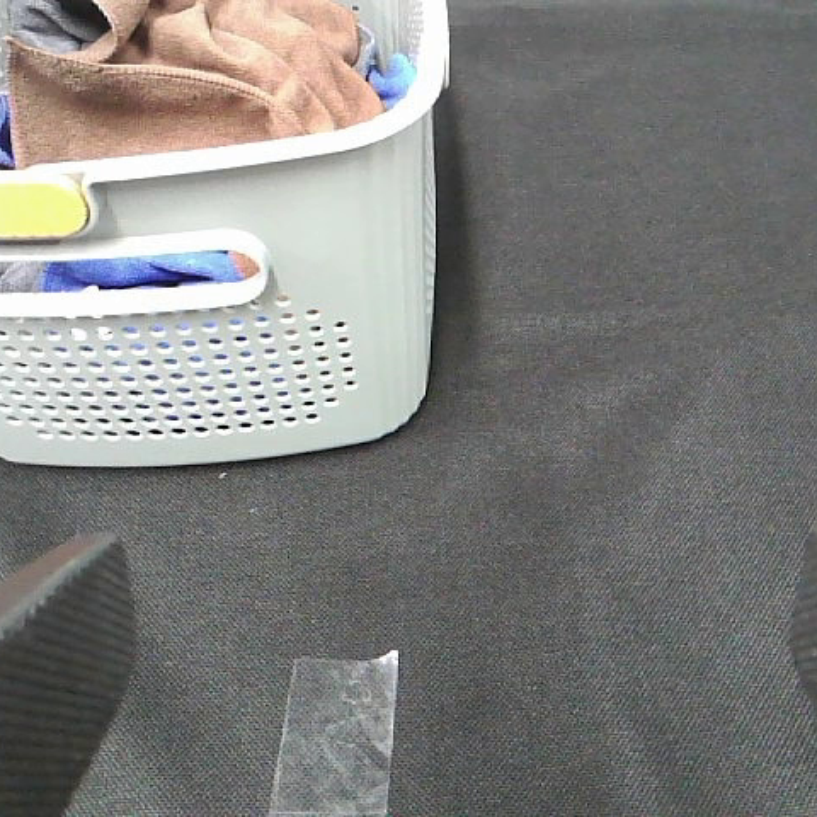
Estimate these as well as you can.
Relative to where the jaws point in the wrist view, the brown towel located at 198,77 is 6.0 cm up.
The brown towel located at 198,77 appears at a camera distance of 42.3 cm.
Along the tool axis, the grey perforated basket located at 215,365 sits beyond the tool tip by 23.4 cm.
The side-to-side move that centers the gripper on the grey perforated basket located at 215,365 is 10.2 cm to the left.
